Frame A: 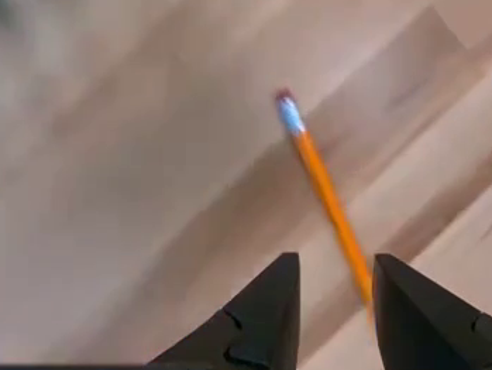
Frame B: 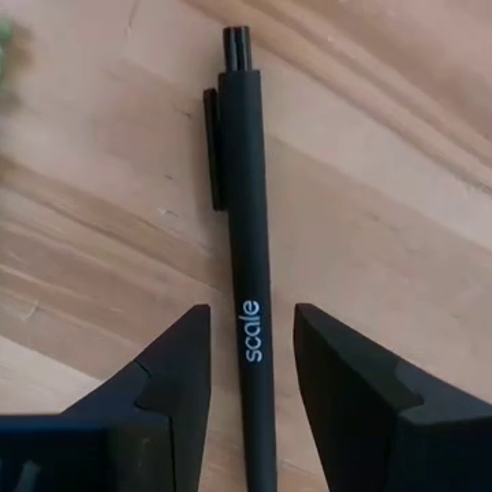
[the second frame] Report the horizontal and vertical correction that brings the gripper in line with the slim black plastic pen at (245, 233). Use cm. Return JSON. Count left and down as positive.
{"left_cm": 0.3, "down_cm": -2.0}
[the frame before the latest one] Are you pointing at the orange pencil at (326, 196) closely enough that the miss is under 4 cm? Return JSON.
{"value": true}
